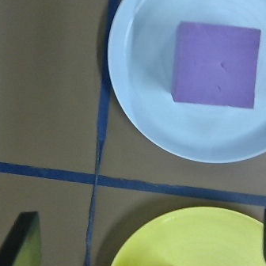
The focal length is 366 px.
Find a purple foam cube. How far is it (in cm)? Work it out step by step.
Location: (216, 64)
Edge pixels: (174, 61), (256, 68)
Apparent size = sqrt((256 - 174)^2 + (68 - 61)^2) = 82 px
Real size: about 6.1 cm
Distance = focal length * real size / apparent size = 366 * 6.1 / 82 = 27.2 cm
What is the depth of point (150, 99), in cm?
34.1
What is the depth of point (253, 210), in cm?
34.4
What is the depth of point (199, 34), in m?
0.270
